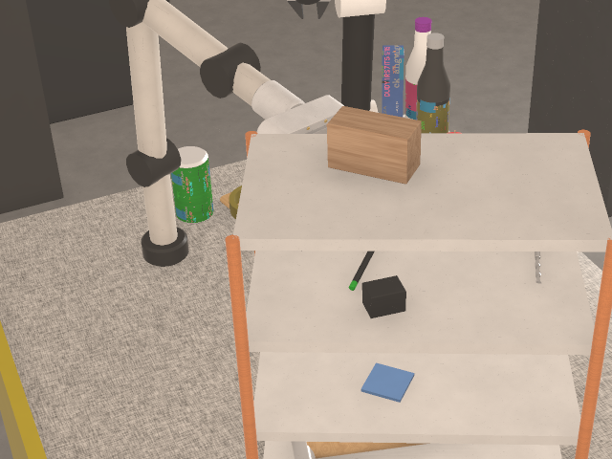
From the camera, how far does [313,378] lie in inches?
54.87

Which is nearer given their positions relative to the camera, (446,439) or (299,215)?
(299,215)

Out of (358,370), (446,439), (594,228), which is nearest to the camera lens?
(594,228)

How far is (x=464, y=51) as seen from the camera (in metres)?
3.94

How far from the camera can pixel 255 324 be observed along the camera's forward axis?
49.77 inches

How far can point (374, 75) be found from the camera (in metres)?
3.82

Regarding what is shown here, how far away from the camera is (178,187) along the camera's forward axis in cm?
190.3

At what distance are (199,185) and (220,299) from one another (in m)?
0.23

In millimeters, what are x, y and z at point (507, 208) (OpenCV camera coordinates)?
(212, -22, 1186)

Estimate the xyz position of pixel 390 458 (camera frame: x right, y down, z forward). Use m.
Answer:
(0.111, 0.299, 1.468)

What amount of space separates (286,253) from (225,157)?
2.08 metres

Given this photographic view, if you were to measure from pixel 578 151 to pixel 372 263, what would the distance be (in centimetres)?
27.3

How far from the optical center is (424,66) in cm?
206.5

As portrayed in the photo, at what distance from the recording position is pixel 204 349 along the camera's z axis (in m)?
1.68

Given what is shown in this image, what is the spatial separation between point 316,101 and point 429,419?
464mm

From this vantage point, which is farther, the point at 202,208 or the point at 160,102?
the point at 202,208

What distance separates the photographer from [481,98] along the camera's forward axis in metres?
3.66
